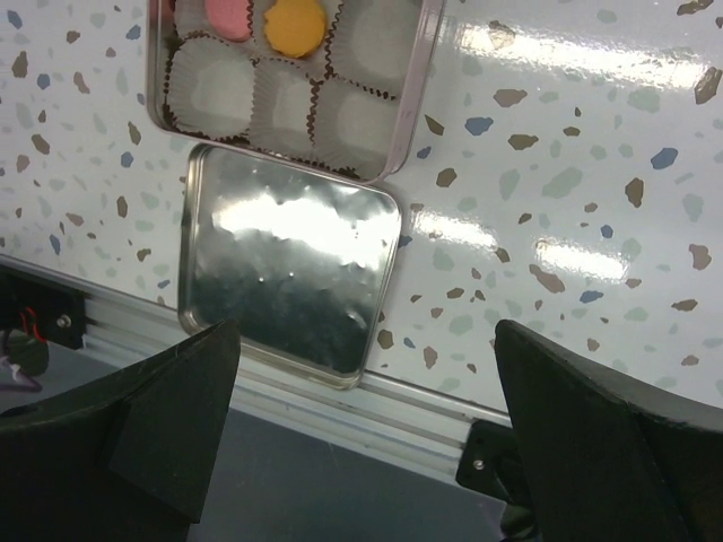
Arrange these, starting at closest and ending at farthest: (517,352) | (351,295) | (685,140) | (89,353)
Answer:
(517,352)
(685,140)
(351,295)
(89,353)

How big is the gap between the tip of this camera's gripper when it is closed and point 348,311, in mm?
232

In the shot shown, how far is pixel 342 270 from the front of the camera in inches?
14.58

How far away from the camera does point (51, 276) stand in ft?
1.532

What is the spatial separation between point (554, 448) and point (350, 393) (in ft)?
1.055

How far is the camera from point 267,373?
1.402 feet

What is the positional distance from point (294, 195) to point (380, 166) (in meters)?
0.081

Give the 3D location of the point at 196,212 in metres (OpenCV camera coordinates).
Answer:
(-0.154, -0.058, 0.391)

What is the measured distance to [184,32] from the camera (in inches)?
12.49

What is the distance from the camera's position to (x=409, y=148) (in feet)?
1.067

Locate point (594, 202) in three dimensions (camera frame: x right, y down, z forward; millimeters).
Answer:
(155, -52, 306)

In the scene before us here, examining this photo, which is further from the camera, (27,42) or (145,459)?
(27,42)

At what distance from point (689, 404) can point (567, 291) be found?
0.268 m

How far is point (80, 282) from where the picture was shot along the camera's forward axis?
1.503 ft

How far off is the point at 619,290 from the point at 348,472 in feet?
0.979

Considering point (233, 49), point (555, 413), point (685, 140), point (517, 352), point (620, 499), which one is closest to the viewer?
point (620, 499)

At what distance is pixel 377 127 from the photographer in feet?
1.054

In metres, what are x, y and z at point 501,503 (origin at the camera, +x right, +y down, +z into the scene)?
(0.117, 0.202, 0.395)

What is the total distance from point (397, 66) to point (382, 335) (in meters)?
0.212

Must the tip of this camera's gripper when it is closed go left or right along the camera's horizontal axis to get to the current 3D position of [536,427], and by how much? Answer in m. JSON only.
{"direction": "right", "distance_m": 0.044}

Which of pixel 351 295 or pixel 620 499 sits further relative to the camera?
pixel 351 295

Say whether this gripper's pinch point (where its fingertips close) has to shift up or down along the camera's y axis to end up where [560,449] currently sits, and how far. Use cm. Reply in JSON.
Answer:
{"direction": "down", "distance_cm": 2.1}

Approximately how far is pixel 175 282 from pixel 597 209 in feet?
1.208

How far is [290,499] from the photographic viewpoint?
472 millimetres

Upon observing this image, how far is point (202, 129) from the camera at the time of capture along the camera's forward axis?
13.21 inches

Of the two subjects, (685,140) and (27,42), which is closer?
(685,140)

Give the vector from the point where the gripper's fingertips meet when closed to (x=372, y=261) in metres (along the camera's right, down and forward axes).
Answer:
(0.003, -0.031, 0.212)
